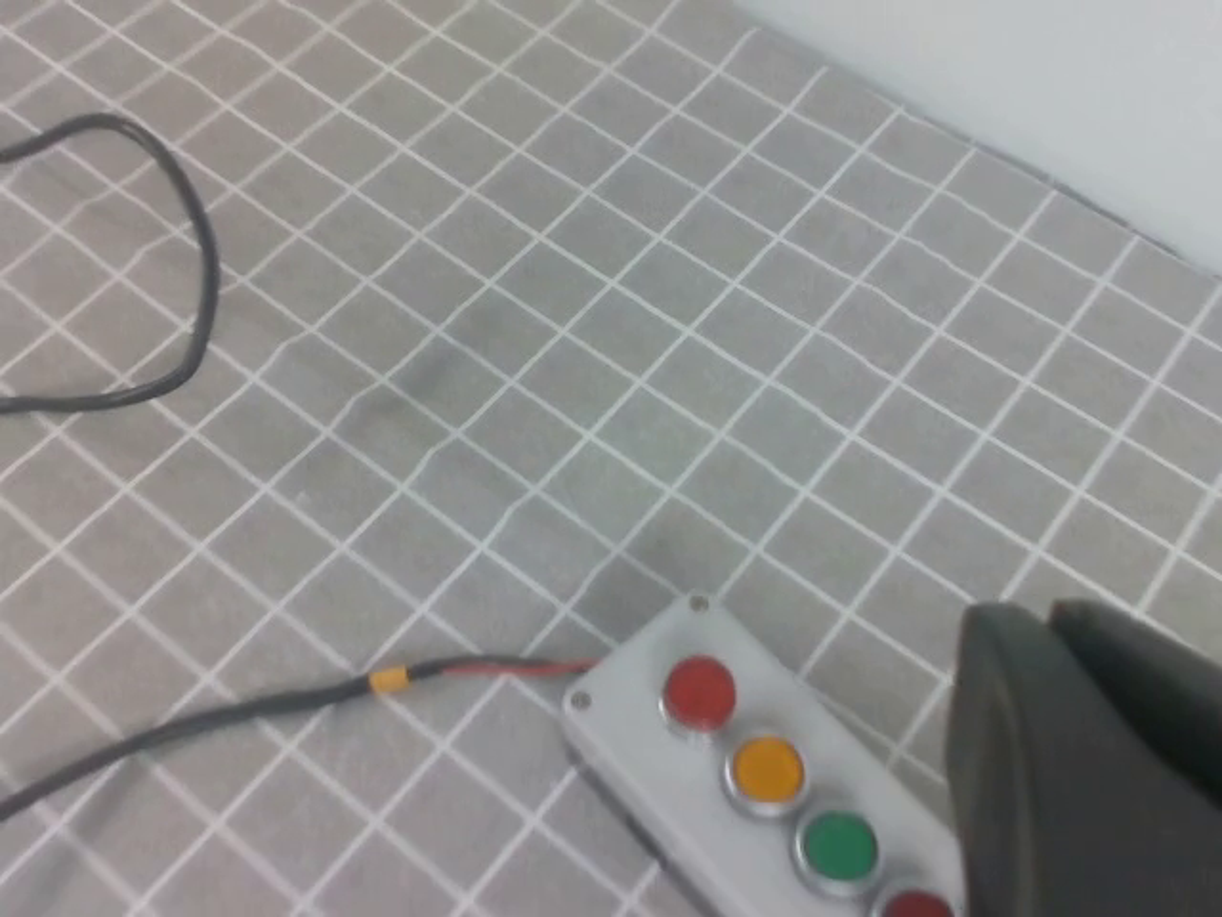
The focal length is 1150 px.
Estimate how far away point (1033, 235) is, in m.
0.619
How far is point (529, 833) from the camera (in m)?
0.461
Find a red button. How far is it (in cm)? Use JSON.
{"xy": [697, 696], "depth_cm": 40.7}
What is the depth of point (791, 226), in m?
0.624
